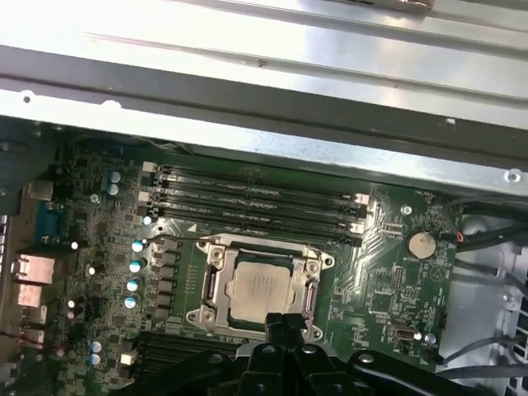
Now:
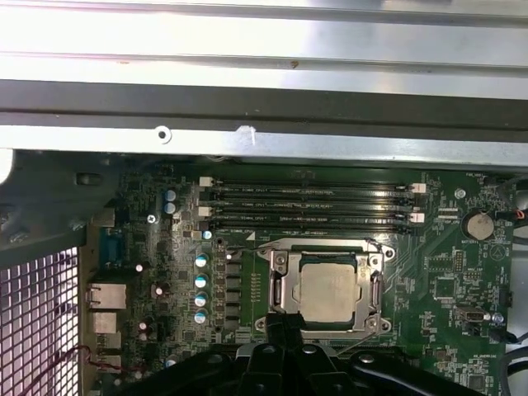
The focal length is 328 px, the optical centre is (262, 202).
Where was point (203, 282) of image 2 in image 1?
[137, 267]
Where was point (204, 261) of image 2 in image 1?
[140, 247]
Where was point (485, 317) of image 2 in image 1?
[415, 336]
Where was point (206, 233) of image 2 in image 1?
[146, 218]
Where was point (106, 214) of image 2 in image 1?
[45, 187]
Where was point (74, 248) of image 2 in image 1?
[4, 216]
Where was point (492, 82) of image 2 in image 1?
[454, 105]
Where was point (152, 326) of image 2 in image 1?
[82, 305]
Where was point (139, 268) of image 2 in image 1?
[75, 246]
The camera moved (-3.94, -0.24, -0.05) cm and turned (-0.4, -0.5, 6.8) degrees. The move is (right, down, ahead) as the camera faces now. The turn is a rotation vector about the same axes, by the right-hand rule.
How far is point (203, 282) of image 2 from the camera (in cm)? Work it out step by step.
In image 1: (137, 267)
Lens distortion: small
Without the rotation = (137, 267) rotated by (0.4, 0.5, -6.8) degrees = (149, 279)
Disparity in x = 149 - 203 = -54 px
Pixels from centre = 149 - 262 = -113 px
Depth = (focal length * move right - pixels from centre * move ahead) / disparity = (328 * (-3.94) - (-113) * (-0.05)) / (-54) = (-1292.32 - 5.65) / (-54) = -1297.97 / (-54) = 24.0 cm
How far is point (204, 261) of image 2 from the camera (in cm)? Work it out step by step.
In image 1: (140, 247)
Lens distortion: small
Without the rotation = (140, 247) rotated by (0.4, 0.5, -6.8) degrees = (149, 258)
Disparity in x = 149 - 204 = -55 px
Pixels from centre = 149 - 262 = -113 px
Depth = (focal length * move right - pixels from centre * move ahead) / disparity = (328 * (-3.94) - (-113) * (-0.05)) / (-55) = (-1292.32 - 5.65) / (-55) = -1297.97 / (-55) = 23.6 cm
